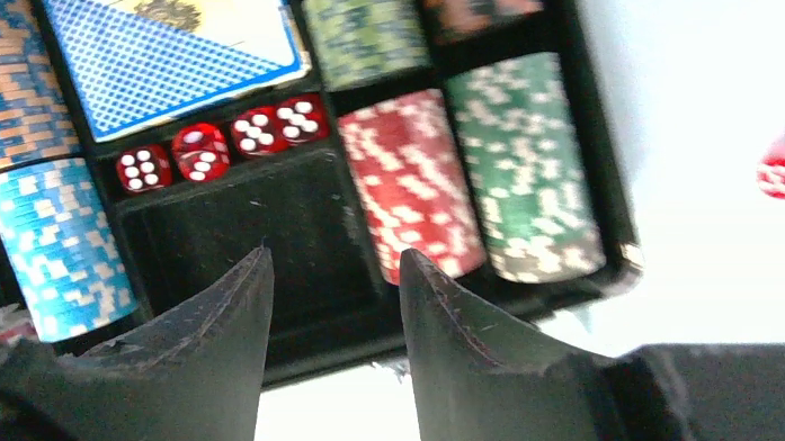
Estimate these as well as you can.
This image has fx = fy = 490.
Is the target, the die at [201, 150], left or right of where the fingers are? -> Left.
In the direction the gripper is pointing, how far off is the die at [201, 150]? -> 5.8 cm.
